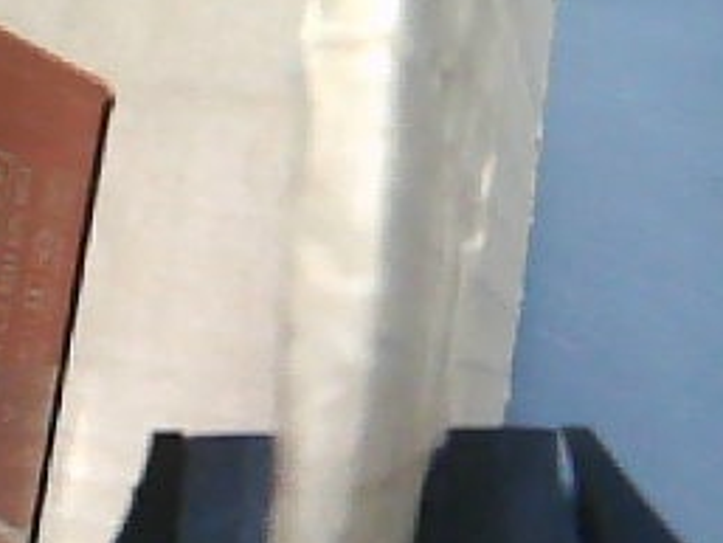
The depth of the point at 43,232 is 25.8 centimetres.
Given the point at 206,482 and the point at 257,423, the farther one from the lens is the point at 257,423.
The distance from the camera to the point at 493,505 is 10.2 centimetres.
